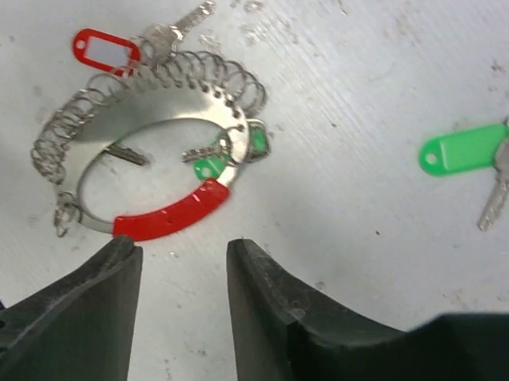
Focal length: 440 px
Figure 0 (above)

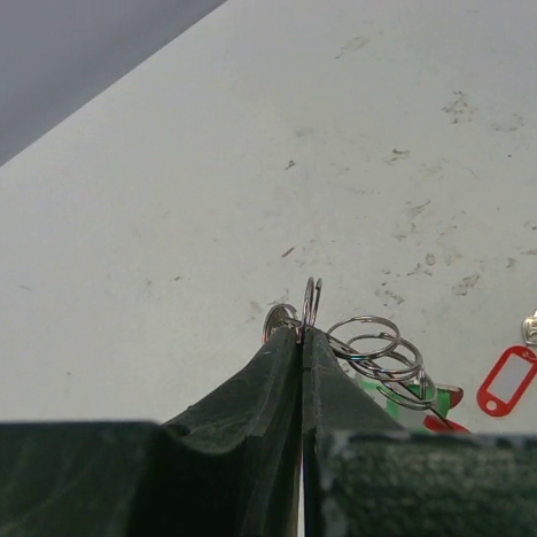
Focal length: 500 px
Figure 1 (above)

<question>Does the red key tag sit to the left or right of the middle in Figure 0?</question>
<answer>left</answer>
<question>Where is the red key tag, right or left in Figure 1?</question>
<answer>right</answer>
